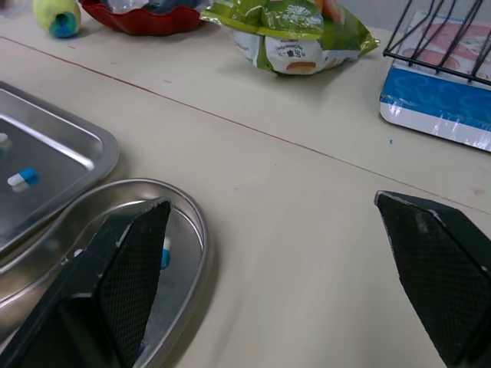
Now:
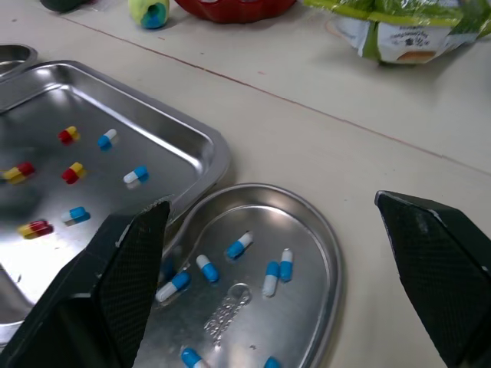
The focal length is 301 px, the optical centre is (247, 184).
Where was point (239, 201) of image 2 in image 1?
[125, 197]
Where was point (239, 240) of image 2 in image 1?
hidden
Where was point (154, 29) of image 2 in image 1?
[65, 38]
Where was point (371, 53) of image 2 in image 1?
[263, 63]
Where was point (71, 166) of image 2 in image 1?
out of view
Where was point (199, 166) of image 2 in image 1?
[88, 166]
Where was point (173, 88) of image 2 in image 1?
[76, 94]
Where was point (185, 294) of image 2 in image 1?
hidden
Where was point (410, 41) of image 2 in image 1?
[291, 52]
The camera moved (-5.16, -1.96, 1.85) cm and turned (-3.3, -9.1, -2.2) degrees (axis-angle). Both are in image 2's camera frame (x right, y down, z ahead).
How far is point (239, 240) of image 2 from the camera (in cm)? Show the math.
Match in image 1: hidden, so can't triangulate
Depth ≈ 20.4 cm
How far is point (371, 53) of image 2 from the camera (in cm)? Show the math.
Match in image 1: (263, 63)
Lens distortion: small
Corrected for the turn = (263, 63) rotated by (3.3, 9.1, 2.2) degrees = (318, 41)
Shift in x = 318 - 371 = -53 px
Pixels from centre = 318 - 247 = 71 px
Depth = (focal length * move right - pixels from centre * move ahead) / shift = (301 * (-5.16) - 71 * 1.85) / (-53) = (-1553.16 - 131.35) / (-53) = -1684.51 / (-53) = 31.8 cm
